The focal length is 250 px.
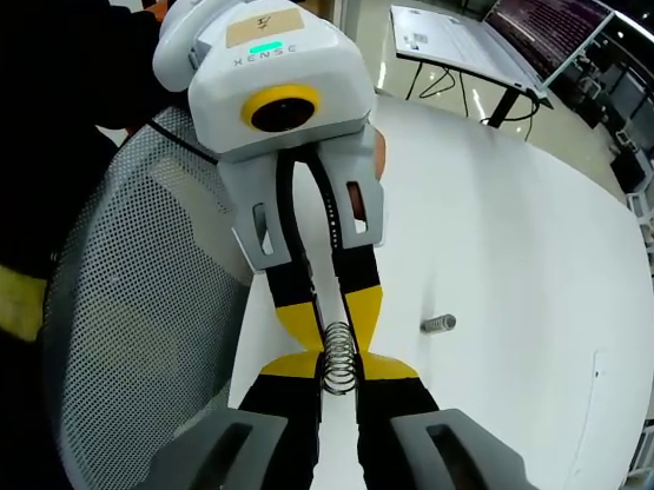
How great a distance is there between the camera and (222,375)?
247mm

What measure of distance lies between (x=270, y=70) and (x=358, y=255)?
0.311 feet

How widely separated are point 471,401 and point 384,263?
7.77 inches

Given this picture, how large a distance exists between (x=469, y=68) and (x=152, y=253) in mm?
450

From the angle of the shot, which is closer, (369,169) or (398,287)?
(369,169)

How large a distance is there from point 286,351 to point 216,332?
84 millimetres

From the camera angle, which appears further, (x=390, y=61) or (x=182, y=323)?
(x=390, y=61)

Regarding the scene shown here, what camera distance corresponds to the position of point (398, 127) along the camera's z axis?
14.51 inches

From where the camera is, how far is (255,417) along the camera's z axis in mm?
56

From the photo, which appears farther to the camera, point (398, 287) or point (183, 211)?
point (398, 287)

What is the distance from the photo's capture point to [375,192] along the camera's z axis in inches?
4.89

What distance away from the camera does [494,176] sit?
33.5cm

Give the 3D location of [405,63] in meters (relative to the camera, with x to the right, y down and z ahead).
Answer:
(0.677, -1.596, 1.678)

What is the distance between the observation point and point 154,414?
15.5 centimetres

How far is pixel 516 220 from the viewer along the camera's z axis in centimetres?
30.2

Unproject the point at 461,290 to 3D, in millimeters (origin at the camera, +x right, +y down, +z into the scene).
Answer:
(158, 54, 261)

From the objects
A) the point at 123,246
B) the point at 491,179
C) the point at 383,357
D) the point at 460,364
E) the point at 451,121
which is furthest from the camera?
the point at 451,121

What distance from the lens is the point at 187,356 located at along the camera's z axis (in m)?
0.209

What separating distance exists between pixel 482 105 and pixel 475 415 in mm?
2188

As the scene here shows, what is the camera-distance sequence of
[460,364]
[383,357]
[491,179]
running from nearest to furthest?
[383,357], [460,364], [491,179]

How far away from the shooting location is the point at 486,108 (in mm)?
1508

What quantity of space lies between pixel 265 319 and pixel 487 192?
0.355 metres

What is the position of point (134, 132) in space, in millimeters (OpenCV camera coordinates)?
(-156, -90, 141)
